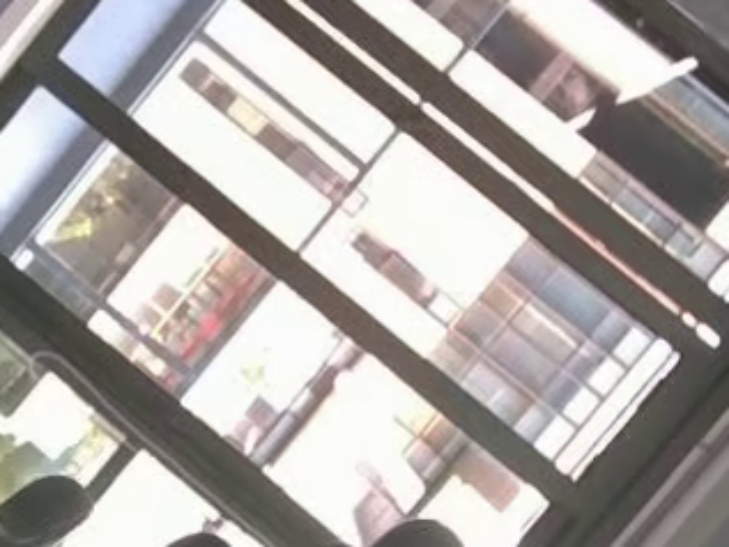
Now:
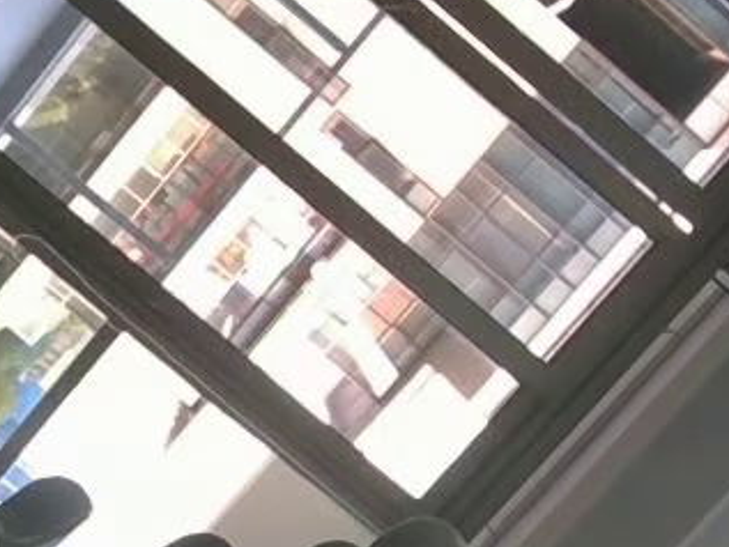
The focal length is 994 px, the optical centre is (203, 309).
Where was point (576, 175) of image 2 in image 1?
[596, 287]
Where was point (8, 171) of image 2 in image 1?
[26, 289]
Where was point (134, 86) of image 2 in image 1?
[156, 202]
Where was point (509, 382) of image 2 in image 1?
[539, 497]
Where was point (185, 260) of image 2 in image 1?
[206, 374]
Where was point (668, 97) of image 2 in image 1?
[687, 206]
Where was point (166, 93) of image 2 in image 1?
[186, 209]
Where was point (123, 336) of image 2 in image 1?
[141, 454]
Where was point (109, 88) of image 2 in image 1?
[131, 203]
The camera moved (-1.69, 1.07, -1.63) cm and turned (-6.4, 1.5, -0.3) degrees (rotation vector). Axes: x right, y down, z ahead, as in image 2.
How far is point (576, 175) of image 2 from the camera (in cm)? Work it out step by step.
In image 1: (596, 287)
Lens distortion: small
Without the rotation = (596, 287) rotated by (6.4, -1.5, 0.3) degrees = (570, 178)
Shift in x = 570 - 576 = -6 px, too small to triangulate
Depth ≈ 273.5 cm
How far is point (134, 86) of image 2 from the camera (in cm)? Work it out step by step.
In image 1: (156, 202)
Lens distortion: small
Without the rotation = (156, 202) rotated by (6.4, -1.5, 0.3) degrees = (130, 87)
Shift in x = 130 - 134 = -4 px, too small to triangulate
Depth ≈ 289.9 cm
